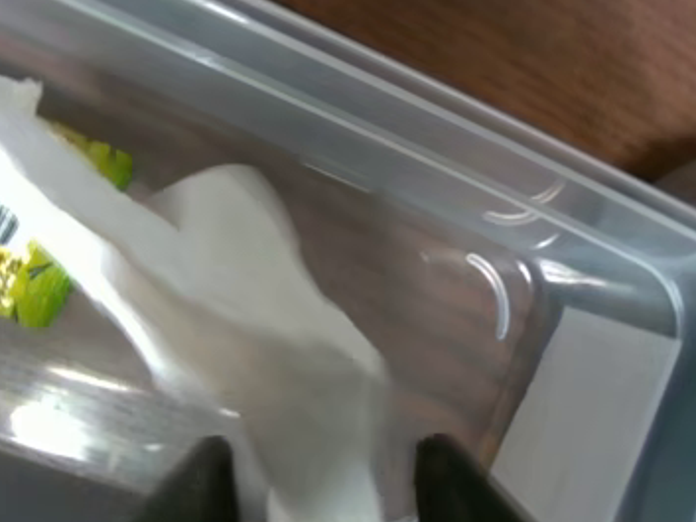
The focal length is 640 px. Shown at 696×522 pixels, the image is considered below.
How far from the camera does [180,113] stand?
0.193 meters

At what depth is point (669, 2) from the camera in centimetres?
22.4

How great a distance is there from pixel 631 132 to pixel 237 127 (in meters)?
0.137

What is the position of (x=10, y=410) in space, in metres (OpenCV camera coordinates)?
(-0.102, 0.045, 0.190)

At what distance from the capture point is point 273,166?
0.200m

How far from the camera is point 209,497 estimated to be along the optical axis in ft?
0.244

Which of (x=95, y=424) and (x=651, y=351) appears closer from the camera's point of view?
(x=651, y=351)

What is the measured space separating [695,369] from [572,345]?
0.047 metres

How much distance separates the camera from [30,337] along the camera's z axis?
7.46 inches

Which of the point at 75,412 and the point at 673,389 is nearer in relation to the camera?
the point at 673,389

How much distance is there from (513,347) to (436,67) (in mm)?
98

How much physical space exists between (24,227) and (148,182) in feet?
0.128

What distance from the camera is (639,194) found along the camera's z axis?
12.1cm

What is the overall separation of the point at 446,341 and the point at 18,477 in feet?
0.462

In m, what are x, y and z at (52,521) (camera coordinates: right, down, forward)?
(-0.091, 0.080, 0.196)

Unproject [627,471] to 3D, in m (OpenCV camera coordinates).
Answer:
(0.070, 0.053, 0.164)

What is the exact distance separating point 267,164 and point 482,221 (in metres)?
0.070

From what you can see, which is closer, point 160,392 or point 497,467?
point 160,392

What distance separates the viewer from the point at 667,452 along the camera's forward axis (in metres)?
0.157

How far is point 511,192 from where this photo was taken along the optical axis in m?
0.146

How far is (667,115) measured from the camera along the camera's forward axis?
0.228 meters

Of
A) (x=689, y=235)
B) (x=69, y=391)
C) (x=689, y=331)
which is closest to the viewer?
(x=689, y=235)

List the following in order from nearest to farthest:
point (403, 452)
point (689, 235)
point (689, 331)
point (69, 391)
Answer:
point (689, 235)
point (689, 331)
point (69, 391)
point (403, 452)
